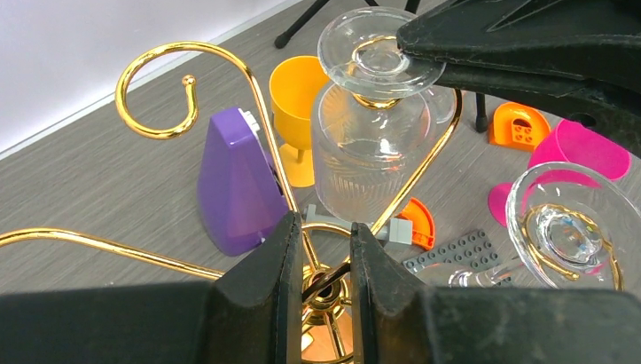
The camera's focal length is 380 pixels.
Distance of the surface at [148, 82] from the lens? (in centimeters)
The range from the camera to the surface at [148, 82] is 58.2 cm.
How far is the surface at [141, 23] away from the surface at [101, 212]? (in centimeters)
The actual distance between the surface at [141, 23] and the surface at [101, 212] is close to 26.2 cm.
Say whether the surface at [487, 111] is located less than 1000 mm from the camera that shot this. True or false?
True.
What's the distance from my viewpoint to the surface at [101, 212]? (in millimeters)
The surface at [101, 212] appears at a camera distance of 485 mm.
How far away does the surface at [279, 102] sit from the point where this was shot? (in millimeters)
The camera sees the surface at [279, 102] at a depth of 417 mm.
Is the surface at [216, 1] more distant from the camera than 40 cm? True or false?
True.
